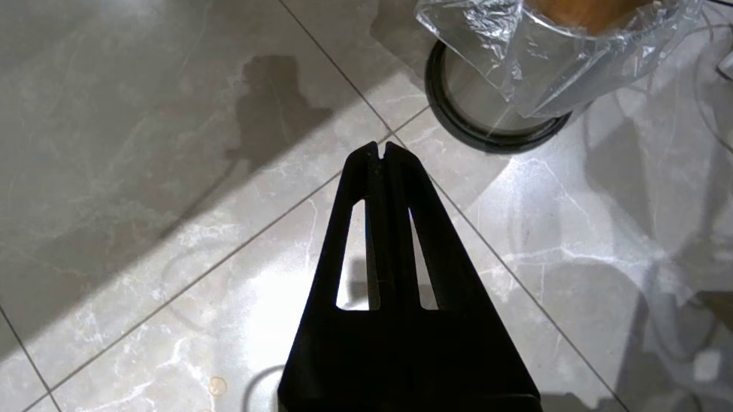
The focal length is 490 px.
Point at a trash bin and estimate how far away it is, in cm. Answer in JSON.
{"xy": [561, 1], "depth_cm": 65.6}
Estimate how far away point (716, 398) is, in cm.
64.9
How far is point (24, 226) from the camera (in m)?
0.717
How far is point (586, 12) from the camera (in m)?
0.613
